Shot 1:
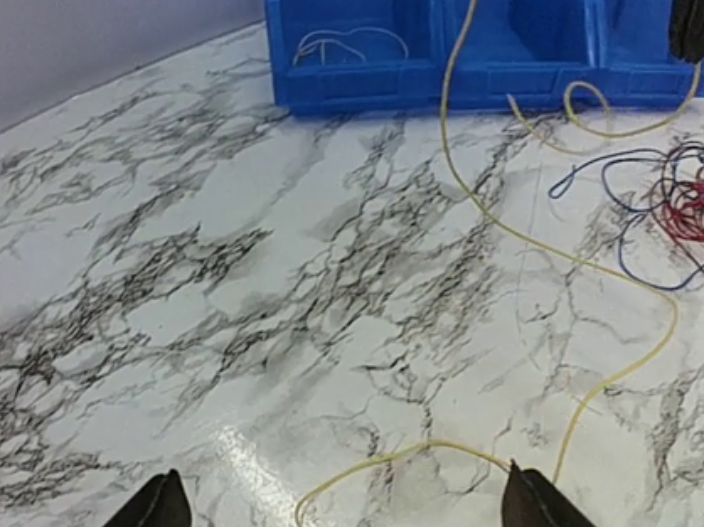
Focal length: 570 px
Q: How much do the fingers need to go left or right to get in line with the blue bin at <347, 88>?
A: Right by 0.4 cm.
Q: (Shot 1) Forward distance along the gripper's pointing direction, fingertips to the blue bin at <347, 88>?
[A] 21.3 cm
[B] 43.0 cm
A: B
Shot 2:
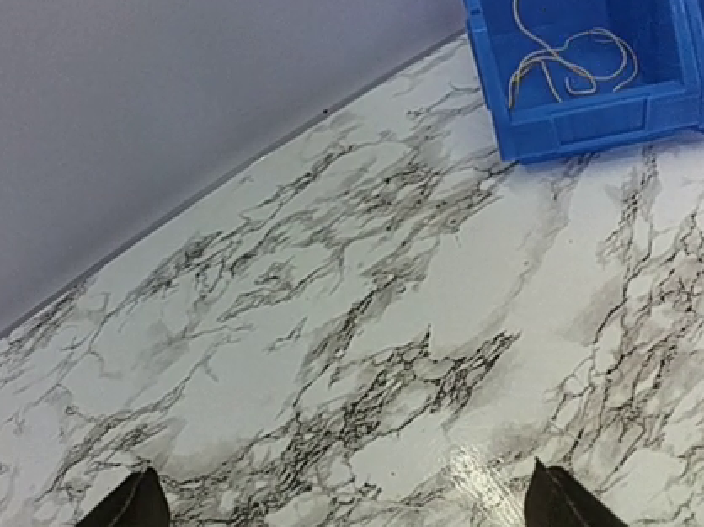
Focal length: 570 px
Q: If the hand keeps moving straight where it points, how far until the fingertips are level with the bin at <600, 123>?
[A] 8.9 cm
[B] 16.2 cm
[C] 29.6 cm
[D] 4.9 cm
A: C
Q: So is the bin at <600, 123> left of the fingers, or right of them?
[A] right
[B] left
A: A
